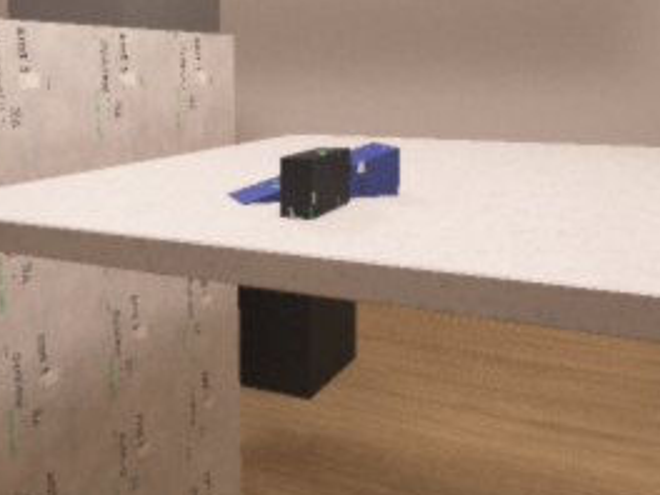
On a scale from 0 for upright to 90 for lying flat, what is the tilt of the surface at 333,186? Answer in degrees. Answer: 0
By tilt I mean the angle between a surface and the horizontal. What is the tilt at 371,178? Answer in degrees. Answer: 90
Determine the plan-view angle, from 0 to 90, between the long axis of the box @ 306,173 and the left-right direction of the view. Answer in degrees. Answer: 68
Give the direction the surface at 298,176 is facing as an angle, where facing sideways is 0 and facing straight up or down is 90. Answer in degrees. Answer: 0
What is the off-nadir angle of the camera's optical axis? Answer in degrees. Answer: 77
